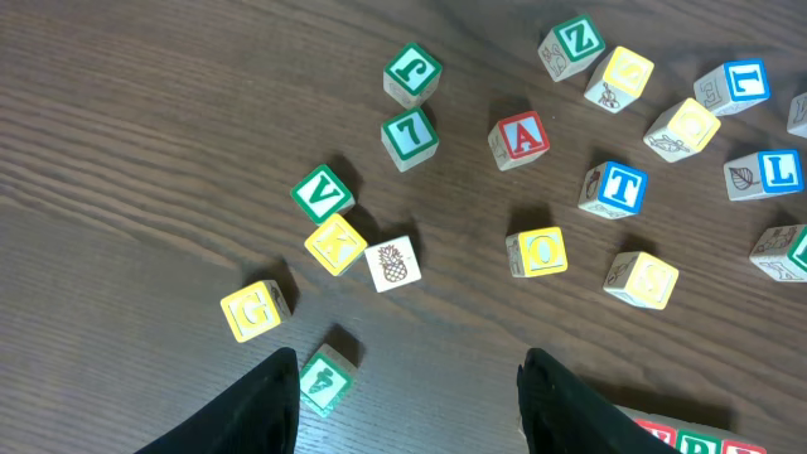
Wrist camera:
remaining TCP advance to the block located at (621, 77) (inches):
9.2
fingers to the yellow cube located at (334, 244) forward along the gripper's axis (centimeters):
16.2
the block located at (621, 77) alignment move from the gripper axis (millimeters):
right 152 and up 41
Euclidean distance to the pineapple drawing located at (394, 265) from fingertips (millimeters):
169
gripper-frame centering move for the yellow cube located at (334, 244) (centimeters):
left 4.6 and down 5.4
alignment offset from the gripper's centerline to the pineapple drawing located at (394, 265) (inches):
left 0.3 and down 2.6
